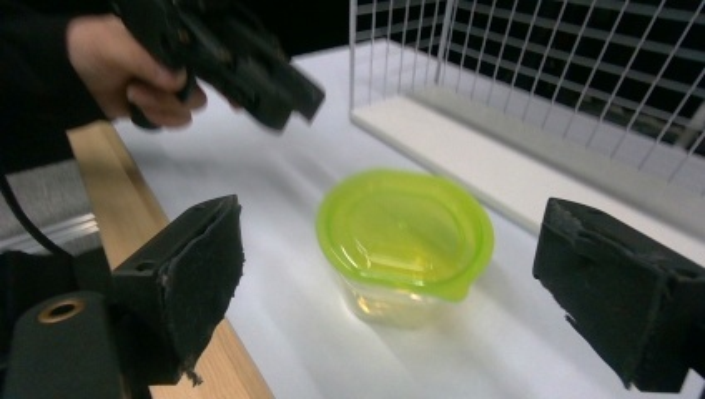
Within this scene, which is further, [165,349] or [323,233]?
[323,233]

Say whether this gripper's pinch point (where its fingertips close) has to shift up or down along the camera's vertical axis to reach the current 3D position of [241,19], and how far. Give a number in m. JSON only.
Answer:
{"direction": "up", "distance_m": 0.130}

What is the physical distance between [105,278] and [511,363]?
291 millimetres

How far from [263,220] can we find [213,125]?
0.605 ft

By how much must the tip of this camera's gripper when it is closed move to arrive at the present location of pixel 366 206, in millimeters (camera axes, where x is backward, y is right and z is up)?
(-125, 1, 1)

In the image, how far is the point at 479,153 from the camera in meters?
0.371

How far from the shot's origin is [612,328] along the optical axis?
6.9 cm

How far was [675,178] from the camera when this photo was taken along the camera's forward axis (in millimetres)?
349

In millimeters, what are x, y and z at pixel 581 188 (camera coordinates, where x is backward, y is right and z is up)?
(-331, 211, 10)

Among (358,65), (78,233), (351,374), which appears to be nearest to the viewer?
(351,374)

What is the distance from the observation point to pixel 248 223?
0.989 feet

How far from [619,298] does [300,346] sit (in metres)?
0.187

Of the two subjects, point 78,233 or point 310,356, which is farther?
point 78,233

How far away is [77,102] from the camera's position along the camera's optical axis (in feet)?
0.811

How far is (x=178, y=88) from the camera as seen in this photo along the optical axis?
0.234m

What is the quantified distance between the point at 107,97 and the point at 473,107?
384 millimetres

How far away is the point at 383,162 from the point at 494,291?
174mm

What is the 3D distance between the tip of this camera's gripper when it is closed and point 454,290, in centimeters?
9.0

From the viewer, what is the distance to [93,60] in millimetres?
228

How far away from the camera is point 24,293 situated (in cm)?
24.3

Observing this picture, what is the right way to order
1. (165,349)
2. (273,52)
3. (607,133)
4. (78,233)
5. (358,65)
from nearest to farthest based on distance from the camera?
1. (165,349)
2. (273,52)
3. (607,133)
4. (358,65)
5. (78,233)

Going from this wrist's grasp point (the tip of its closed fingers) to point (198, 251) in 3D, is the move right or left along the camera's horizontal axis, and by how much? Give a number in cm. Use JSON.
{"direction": "left", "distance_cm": 3.9}

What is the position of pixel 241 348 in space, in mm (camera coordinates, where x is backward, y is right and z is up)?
(-223, -68, -92)

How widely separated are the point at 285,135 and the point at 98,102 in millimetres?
190

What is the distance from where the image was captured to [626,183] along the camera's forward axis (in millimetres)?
339

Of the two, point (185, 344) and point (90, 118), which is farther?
point (90, 118)

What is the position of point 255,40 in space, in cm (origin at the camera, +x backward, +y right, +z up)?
(-24.1, -6.5, 10.6)
